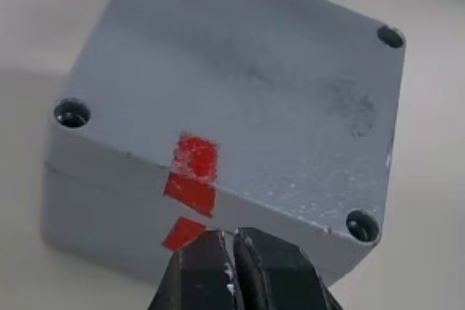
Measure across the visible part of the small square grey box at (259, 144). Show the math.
Real size ≈ 7.0 cm
Edge pixels: (70, 77), (386, 190)
Apparent size = sqrt((386 - 70)^2 + (190 - 77)^2) = 336 px
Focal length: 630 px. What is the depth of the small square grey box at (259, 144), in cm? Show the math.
Distance from the camera = focal length * real size / apparent size = 630 * 7.0 / 336 = 13.1 cm
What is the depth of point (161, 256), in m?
0.15
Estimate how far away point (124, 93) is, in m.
0.13
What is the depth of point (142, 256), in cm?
15.2
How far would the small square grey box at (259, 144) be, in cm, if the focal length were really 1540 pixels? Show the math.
Distance from the camera = focal length * real size / apparent size = 1540 * 7.0 / 336 = 32.1 cm
